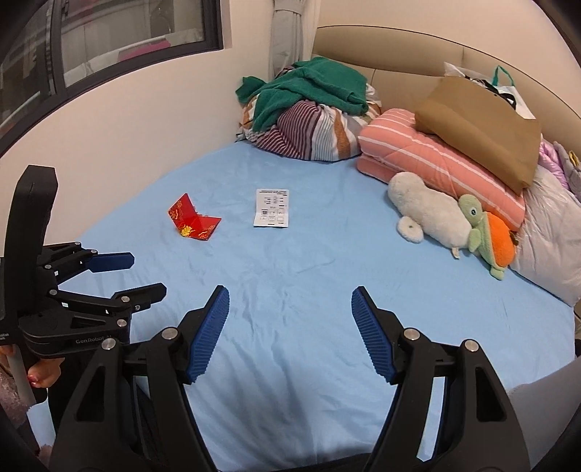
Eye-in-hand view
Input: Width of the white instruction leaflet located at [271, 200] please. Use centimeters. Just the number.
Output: 8.7
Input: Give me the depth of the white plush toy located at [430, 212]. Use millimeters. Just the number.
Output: 483
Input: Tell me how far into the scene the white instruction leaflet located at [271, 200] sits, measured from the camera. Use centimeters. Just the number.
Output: 60.2
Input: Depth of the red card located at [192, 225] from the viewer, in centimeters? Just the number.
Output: 58.1
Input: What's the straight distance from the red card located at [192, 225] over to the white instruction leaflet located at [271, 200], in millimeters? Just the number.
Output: 231
